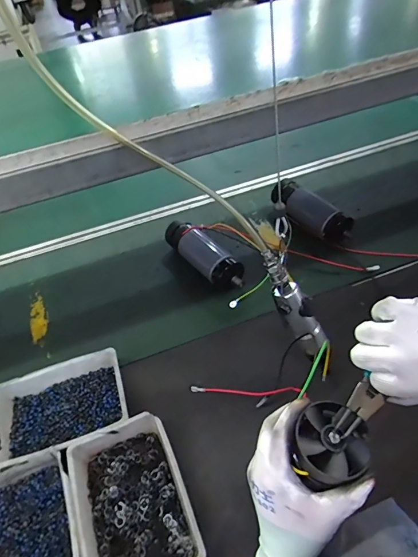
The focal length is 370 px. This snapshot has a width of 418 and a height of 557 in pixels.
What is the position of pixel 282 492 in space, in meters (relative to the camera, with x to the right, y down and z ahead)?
(0.069, 0.202, 0.350)

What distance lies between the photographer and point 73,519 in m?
0.482

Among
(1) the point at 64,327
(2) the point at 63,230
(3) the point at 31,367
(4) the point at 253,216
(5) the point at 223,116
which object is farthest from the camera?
(2) the point at 63,230

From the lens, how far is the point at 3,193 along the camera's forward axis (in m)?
0.397

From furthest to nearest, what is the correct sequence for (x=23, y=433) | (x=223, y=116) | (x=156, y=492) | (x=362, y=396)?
(x=23, y=433) > (x=156, y=492) > (x=223, y=116) > (x=362, y=396)

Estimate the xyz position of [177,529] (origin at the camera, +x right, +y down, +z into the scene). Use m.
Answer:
(-0.042, 0.340, 0.501)

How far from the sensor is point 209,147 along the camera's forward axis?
1.483 ft

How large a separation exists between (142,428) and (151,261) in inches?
16.32

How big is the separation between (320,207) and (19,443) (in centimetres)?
78.5

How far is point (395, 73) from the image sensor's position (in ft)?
1.516

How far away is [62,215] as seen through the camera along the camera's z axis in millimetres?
1145

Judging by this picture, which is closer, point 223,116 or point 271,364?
point 223,116

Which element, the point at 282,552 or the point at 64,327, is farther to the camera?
the point at 64,327

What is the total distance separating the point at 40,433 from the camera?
0.605 metres

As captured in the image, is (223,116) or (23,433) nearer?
(223,116)

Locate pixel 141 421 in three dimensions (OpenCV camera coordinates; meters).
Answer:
(-0.108, 0.228, 0.590)

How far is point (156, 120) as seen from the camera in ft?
1.332

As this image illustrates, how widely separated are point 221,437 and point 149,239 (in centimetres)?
57.1

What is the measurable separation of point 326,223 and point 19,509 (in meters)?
0.790

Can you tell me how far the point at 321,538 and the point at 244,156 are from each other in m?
0.924

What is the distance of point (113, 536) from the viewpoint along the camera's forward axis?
48.8cm

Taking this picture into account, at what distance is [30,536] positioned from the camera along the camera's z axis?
0.510 m

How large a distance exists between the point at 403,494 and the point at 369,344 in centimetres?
112.6
